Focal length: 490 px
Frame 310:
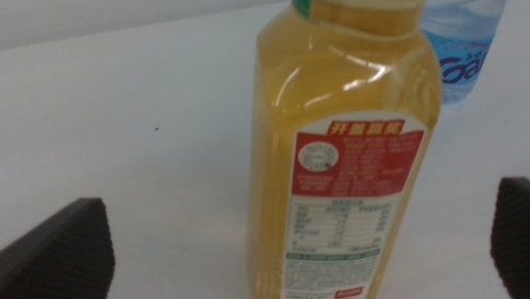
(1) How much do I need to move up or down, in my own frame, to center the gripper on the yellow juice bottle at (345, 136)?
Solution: 0.006 m up
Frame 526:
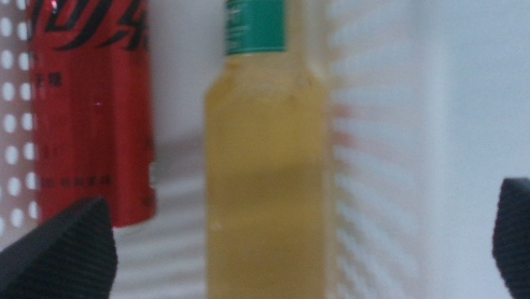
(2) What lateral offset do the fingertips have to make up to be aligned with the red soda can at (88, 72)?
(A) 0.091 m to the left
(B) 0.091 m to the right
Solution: A
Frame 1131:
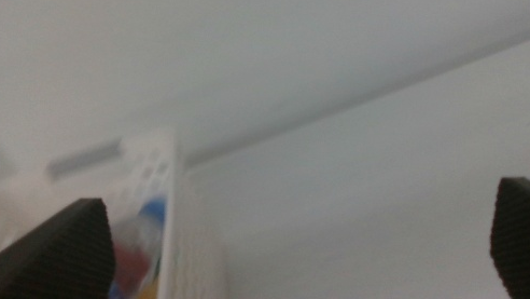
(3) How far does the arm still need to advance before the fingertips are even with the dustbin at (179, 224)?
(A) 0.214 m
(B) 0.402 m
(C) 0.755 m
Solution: A
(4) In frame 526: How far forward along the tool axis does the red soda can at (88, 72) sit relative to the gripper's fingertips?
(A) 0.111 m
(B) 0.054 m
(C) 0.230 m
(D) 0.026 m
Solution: A
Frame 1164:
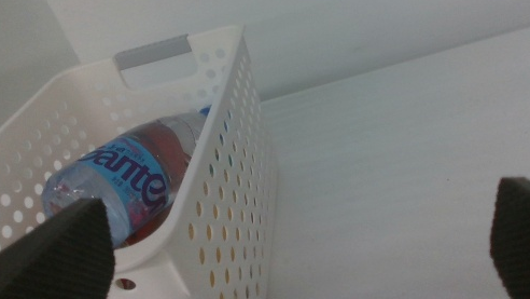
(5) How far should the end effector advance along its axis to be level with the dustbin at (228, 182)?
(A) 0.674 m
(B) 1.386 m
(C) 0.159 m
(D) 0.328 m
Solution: C
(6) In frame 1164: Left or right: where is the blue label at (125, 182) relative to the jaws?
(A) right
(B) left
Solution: B
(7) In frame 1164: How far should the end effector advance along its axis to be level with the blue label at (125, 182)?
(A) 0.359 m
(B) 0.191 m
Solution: B
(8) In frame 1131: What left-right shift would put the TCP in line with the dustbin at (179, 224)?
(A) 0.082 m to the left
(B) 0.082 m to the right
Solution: A
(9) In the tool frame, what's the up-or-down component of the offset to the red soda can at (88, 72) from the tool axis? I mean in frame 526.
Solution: 0.003 m up
